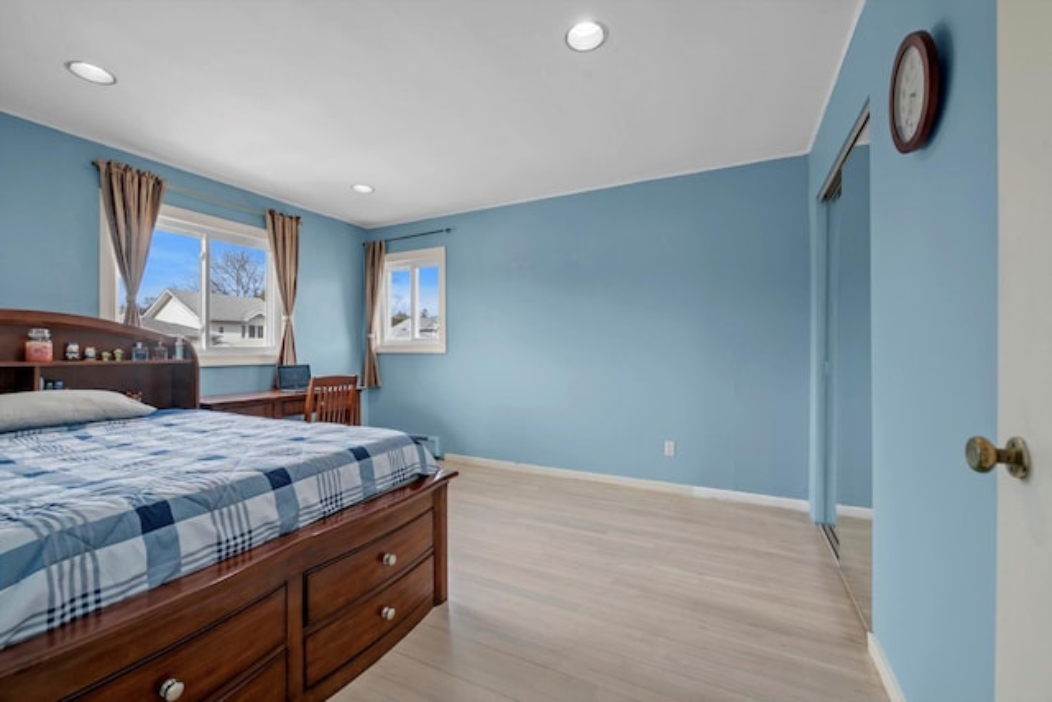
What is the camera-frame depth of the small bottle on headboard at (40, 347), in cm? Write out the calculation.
Edge pixels: (38, 328), (38, 363)
Actual size across the line of sight ≈ 19.5 cm
Size in the image = 363 - 328 = 35 px
Focal length ≈ 440 px
Distance from the camera = focal length * actual size / size in the image = 440 * 19.5 / 35 = 245.1 cm
